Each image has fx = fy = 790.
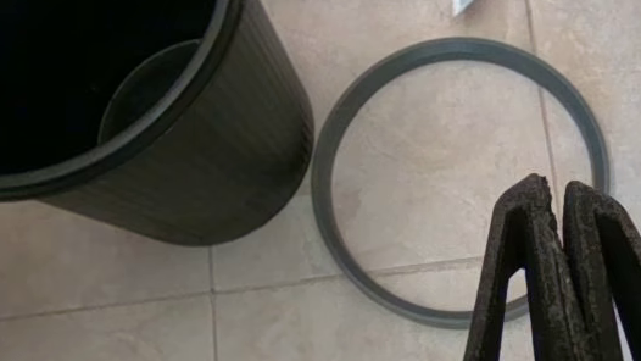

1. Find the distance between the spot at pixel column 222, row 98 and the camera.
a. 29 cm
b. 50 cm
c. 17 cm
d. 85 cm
b
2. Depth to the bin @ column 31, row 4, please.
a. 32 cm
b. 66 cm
b
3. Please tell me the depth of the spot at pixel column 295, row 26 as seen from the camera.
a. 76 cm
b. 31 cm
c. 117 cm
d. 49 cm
a
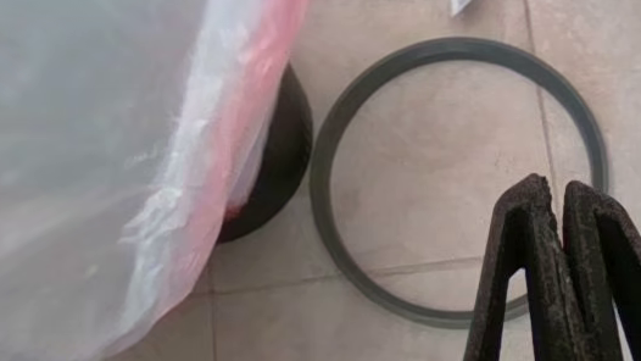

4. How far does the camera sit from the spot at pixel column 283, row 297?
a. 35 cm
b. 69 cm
b
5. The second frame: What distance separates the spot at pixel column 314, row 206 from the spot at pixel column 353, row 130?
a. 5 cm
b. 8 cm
b
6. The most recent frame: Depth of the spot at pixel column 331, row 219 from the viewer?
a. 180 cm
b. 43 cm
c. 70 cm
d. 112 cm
c
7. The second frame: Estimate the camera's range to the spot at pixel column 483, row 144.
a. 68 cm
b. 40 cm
a
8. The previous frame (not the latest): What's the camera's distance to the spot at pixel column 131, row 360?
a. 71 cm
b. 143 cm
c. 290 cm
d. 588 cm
a
